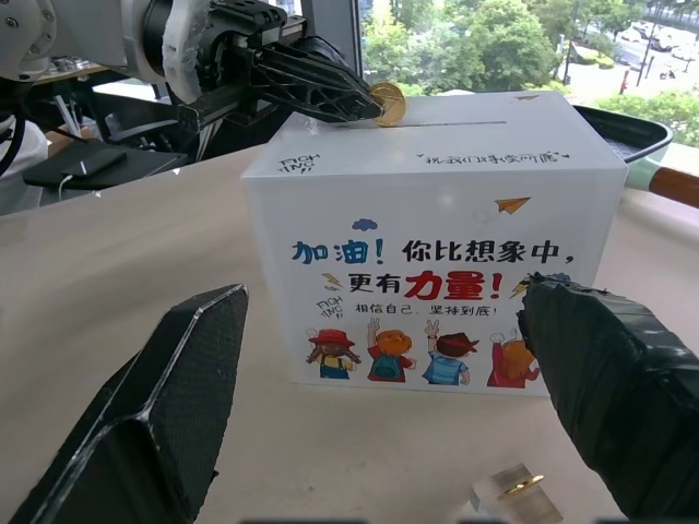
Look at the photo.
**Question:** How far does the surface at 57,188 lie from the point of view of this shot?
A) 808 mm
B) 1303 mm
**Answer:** A

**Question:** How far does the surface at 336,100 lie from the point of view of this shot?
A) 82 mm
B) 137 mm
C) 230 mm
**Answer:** C

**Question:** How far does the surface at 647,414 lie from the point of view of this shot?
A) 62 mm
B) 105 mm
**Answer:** A

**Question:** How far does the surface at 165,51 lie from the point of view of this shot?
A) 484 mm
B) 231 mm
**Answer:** B

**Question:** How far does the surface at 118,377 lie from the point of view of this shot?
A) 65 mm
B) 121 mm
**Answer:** A

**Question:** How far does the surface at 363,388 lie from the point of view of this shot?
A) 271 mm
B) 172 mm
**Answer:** A

